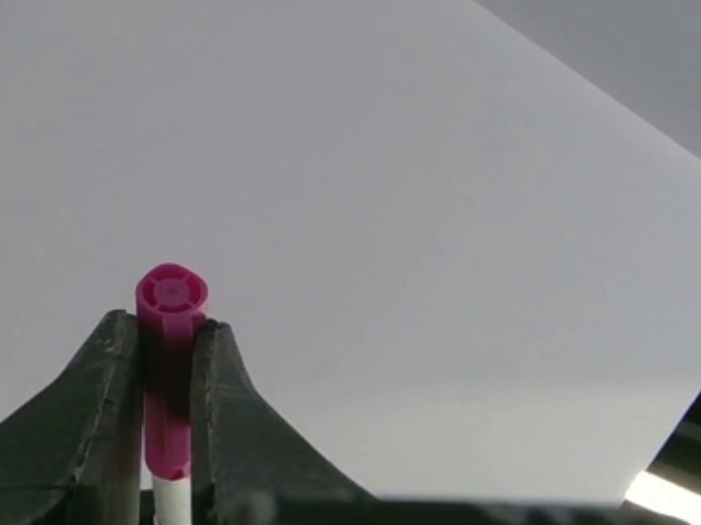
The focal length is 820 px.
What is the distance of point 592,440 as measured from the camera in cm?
95.0

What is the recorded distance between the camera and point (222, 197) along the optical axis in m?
0.829

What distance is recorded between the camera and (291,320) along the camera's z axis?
0.850 m

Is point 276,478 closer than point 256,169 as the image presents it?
Yes

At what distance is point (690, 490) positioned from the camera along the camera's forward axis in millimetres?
2725

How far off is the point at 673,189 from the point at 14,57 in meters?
0.722

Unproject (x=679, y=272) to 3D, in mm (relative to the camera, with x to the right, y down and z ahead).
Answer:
(353, 10, 976)

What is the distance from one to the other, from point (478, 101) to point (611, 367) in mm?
324

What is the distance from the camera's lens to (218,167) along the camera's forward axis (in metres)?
0.828

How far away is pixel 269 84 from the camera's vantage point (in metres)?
0.843

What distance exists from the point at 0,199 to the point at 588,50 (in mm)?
612

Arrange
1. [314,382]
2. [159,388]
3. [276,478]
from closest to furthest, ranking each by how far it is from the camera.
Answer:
[276,478]
[159,388]
[314,382]

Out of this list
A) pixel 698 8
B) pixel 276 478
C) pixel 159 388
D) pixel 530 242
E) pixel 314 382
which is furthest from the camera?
pixel 530 242

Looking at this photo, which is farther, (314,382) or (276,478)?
(314,382)

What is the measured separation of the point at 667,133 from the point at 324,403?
47.3 cm

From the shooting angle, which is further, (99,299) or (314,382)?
(314,382)

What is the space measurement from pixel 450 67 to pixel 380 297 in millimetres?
257

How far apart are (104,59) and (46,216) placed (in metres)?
0.170

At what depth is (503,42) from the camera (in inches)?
36.04

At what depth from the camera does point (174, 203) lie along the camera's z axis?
32.10 inches

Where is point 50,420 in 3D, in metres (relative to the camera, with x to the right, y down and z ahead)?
(-0.034, 0.018, 0.089)

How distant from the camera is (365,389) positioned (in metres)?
0.873

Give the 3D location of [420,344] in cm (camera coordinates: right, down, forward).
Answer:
(6.9, 8.6, 89.0)
